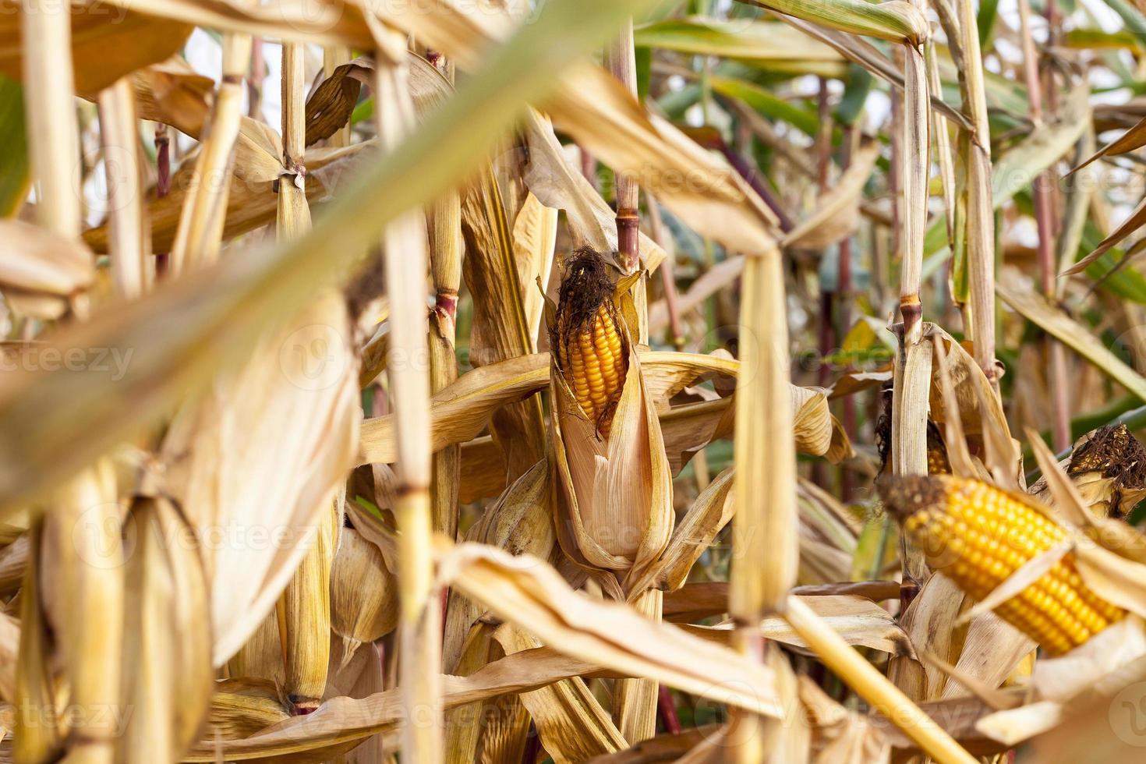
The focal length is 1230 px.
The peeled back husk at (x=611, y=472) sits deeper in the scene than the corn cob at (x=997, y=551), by 20 cm.
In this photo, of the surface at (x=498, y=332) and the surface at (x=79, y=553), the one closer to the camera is the surface at (x=79, y=553).
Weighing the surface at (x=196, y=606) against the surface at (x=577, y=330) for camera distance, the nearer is the surface at (x=196, y=606).
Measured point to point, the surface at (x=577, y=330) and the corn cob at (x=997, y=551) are 31 cm apart.
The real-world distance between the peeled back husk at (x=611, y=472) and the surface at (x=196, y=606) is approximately 36 cm.
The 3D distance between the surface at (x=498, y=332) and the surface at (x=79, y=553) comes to 46 cm.
